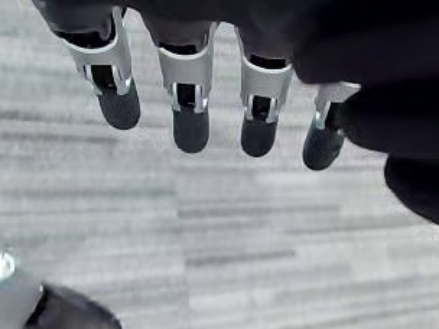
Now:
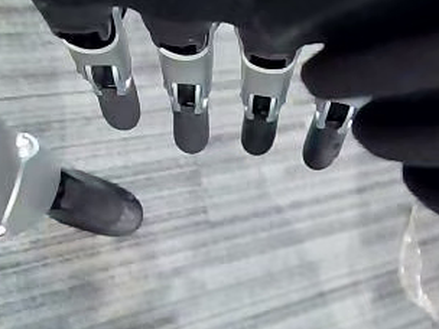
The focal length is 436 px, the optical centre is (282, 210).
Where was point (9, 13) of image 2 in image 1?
[23, 139]
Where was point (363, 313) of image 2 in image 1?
out of view
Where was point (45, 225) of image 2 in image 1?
out of view
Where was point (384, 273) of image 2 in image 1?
out of view
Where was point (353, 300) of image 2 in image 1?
out of view
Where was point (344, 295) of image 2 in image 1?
out of view
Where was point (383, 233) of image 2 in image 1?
out of view
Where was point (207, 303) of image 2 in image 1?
out of view
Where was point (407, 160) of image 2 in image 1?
on the gripper
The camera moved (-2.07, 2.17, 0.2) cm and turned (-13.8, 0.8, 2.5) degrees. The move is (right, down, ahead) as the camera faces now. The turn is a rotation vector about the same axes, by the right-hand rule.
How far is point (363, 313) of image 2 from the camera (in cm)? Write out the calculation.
Match in image 1: out of view, so can't triangulate
Depth ≈ 70.9 cm
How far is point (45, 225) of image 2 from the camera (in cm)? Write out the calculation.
Match in image 1: out of view, so can't triangulate
Depth ≈ 51.0 cm
